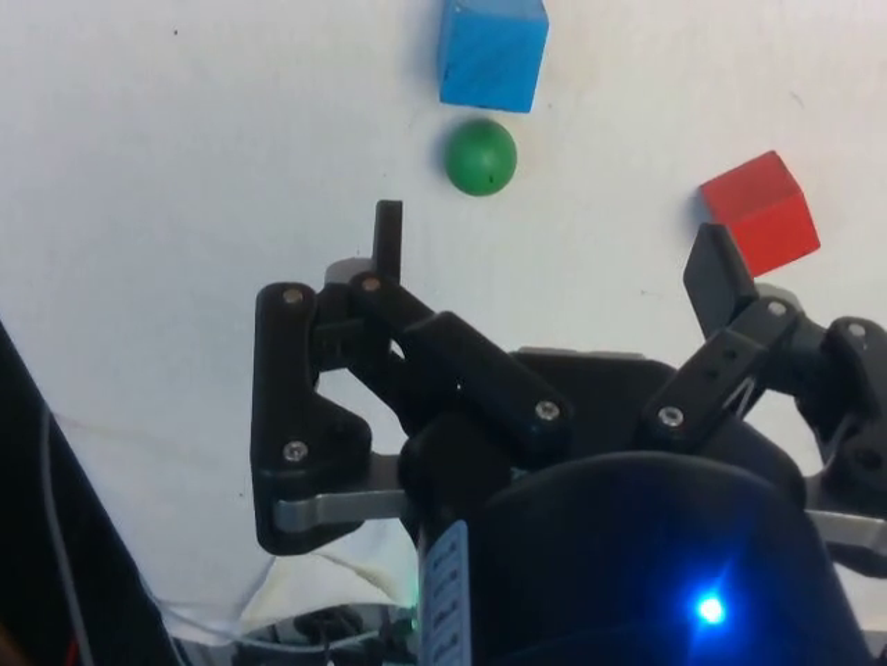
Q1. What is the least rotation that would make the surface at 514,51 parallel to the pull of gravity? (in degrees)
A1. 87°

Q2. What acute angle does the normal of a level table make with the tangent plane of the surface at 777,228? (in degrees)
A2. 86°

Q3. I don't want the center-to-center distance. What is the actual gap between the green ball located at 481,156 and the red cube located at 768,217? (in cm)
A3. 12.8 cm

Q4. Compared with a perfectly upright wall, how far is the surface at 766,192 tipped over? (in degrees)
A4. 4°

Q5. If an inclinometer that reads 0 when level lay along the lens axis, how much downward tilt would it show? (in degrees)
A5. 49°

